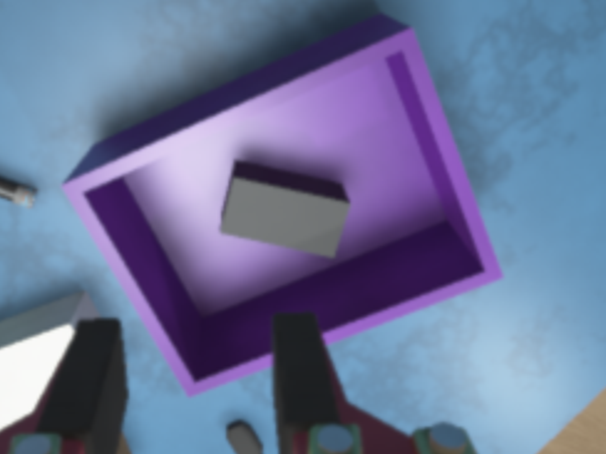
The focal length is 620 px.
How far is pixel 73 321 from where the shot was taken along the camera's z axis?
304 millimetres

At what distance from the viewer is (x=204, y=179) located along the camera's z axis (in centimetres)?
30.4

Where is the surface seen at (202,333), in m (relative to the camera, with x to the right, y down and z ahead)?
(-0.055, 0.054, 0.324)

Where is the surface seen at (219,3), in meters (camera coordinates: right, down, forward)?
(-0.040, -0.103, 0.271)

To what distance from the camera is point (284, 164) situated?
0.305m

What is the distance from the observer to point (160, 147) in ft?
0.788

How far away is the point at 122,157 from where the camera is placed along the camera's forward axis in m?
0.241

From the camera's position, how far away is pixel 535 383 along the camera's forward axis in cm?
38.0

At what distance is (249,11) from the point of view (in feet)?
0.899

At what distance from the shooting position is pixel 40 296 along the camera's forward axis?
0.328 meters
